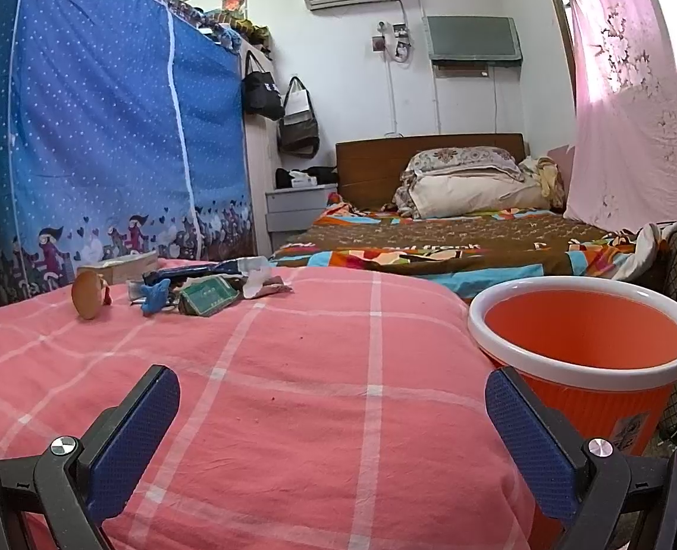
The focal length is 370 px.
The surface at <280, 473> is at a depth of 0.17m.
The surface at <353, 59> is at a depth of 2.51m.
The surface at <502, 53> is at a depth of 2.20m.
